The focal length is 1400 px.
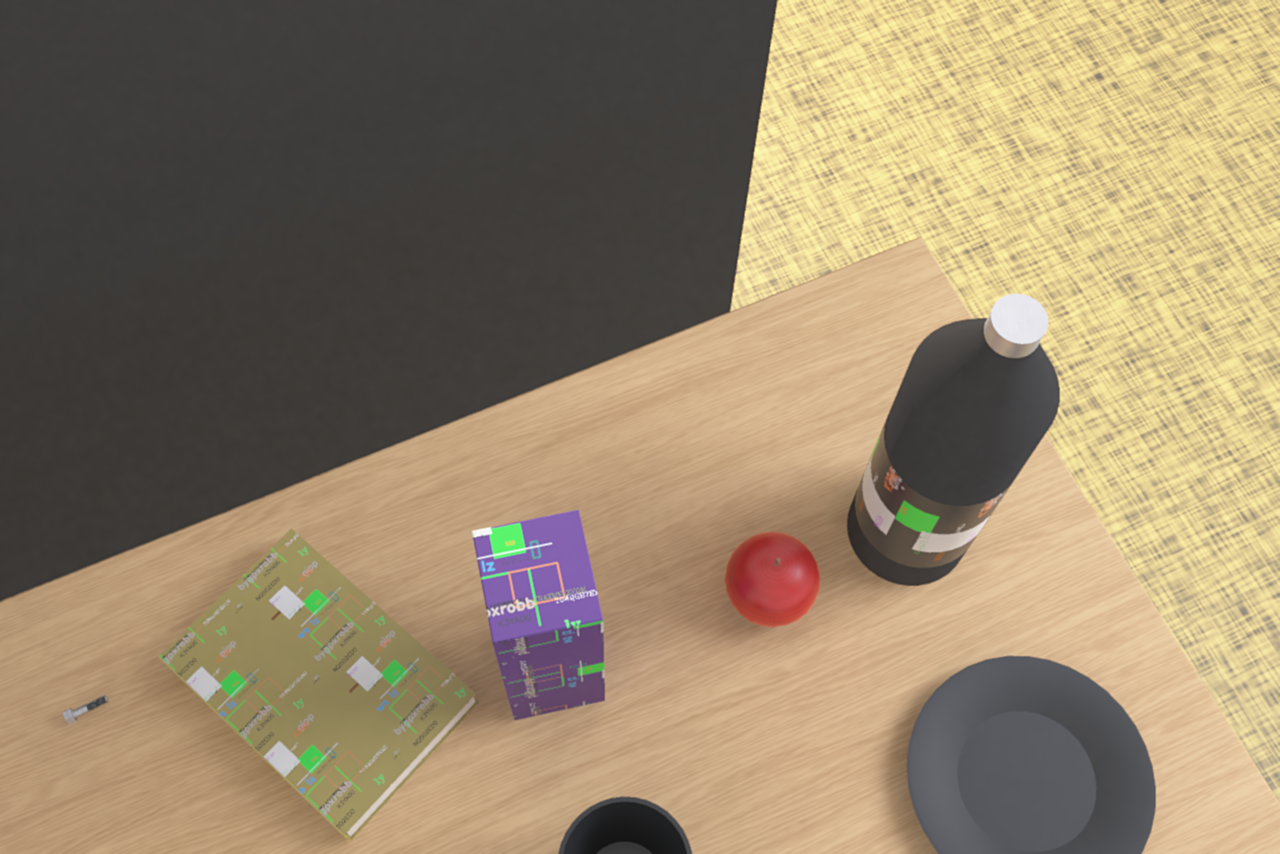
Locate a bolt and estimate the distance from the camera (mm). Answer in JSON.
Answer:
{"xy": [83, 709], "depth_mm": 944}

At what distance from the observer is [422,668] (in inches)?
37.10

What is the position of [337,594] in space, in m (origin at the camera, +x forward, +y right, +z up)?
(0.963, -0.208, -0.115)

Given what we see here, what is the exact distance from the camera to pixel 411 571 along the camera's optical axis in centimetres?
99.7

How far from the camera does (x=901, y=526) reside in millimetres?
913

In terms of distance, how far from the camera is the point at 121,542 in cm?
157.6

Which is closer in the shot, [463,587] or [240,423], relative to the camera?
[463,587]

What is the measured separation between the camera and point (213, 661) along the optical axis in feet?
3.09

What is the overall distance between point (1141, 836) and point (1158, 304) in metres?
1.13

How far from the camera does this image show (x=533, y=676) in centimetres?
86.3

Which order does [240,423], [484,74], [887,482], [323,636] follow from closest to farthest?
[887,482]
[323,636]
[484,74]
[240,423]

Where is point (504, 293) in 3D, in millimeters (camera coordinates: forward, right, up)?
(1469, -142, 140)

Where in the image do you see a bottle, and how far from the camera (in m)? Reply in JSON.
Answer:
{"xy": [954, 442], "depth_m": 0.788}

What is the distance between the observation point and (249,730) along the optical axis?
92.3cm

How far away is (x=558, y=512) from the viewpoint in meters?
1.02

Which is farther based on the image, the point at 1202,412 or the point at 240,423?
the point at 1202,412

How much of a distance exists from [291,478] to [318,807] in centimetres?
76.7

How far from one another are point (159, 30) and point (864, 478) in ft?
1.88

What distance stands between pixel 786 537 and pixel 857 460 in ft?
0.37
